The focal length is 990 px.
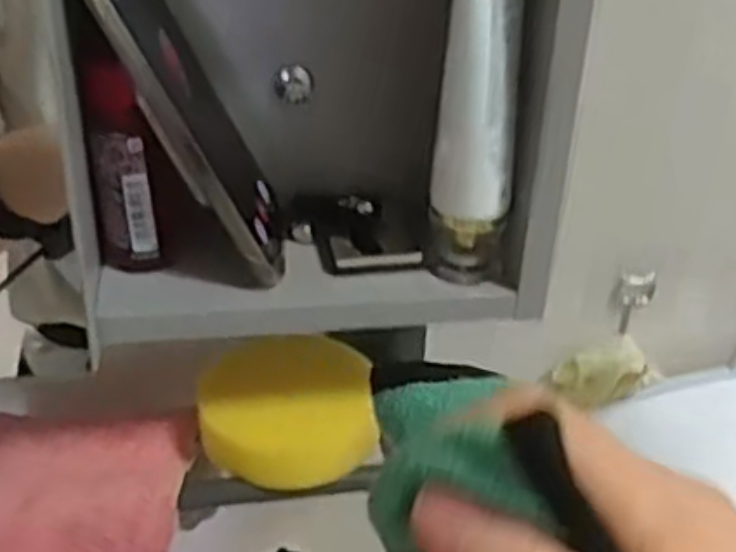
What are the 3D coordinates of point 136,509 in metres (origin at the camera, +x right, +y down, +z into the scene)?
(-0.119, 0.121, 0.527)

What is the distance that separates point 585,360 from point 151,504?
29.4 cm

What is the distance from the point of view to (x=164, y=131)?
431 millimetres

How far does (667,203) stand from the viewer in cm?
61.9

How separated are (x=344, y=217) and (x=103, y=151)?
0.401 feet

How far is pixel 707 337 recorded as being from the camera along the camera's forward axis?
669 mm

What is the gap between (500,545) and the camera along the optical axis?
0.647 feet

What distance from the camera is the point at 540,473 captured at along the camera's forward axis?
0.20 meters

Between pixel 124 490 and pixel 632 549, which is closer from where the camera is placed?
pixel 632 549

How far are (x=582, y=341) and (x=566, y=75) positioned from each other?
0.872 ft

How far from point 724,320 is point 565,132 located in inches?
11.45

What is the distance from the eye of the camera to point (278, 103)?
1.704 ft

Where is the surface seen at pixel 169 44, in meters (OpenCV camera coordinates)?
(-0.088, -0.104, 0.458)

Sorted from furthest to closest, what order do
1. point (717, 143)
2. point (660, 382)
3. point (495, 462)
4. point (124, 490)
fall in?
point (660, 382)
point (717, 143)
point (124, 490)
point (495, 462)

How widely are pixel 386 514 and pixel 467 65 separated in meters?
0.26

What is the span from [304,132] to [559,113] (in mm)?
147

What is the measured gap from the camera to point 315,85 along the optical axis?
20.38 inches

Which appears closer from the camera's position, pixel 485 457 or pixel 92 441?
pixel 485 457

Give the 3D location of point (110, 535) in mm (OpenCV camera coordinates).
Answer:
(-132, 134, 525)

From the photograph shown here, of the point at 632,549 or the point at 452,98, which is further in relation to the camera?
the point at 452,98

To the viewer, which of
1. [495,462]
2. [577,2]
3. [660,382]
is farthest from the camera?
[660,382]

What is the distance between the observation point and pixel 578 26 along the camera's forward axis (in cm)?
41.5

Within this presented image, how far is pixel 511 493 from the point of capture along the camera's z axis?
0.20 metres
